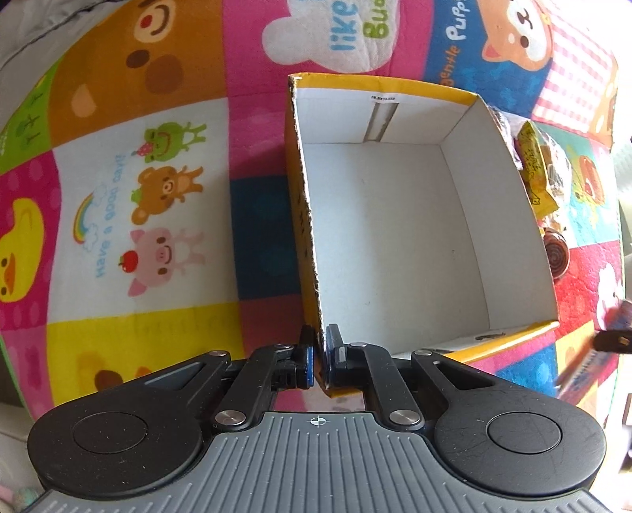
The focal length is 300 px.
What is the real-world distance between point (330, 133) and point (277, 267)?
109 mm

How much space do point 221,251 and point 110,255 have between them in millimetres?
100

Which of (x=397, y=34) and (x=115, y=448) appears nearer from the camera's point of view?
(x=115, y=448)

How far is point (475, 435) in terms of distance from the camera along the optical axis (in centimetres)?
4.7

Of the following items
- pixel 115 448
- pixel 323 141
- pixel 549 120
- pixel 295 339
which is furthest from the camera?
pixel 549 120

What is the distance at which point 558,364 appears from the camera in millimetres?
223

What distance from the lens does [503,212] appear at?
18.5cm

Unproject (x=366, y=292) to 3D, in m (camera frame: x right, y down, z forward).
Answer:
(0.031, 0.023, 0.193)

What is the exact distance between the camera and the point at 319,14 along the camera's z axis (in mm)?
195

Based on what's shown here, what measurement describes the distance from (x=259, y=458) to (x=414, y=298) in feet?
0.554

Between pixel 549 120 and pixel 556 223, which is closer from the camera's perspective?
pixel 556 223

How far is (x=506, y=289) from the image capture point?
186 mm

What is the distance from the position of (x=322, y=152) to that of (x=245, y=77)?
0.107 meters

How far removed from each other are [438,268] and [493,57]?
26.6 cm

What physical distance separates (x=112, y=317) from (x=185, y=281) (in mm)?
70

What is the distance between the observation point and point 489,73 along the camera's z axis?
25.4cm

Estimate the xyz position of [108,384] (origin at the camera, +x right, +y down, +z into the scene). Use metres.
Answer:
(-0.159, 0.095, 0.166)

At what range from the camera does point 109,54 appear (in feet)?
0.560

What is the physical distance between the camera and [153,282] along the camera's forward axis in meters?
0.194

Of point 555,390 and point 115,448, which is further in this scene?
point 555,390

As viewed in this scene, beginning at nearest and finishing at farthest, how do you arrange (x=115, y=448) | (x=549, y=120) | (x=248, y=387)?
1. (x=115, y=448)
2. (x=248, y=387)
3. (x=549, y=120)

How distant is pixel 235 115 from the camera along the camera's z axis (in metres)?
0.241

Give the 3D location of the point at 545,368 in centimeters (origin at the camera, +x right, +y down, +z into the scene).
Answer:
(22.9, 11.2, 21.9)
